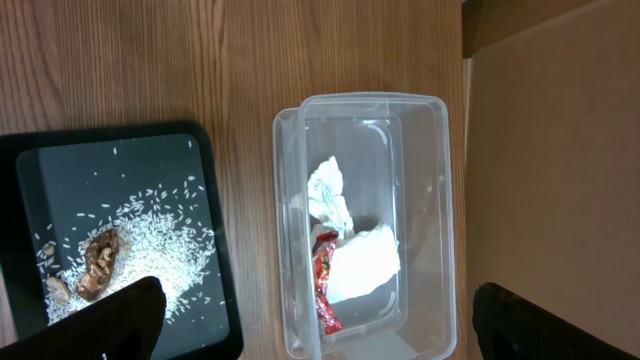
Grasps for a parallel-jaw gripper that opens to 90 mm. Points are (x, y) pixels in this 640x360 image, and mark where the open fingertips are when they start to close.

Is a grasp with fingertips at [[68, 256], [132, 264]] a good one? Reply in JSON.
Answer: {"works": true}

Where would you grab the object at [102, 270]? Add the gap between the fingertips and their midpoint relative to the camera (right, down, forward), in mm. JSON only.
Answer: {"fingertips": [[72, 263], [127, 270]], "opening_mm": 49, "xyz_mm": [-227, 88, 329]}

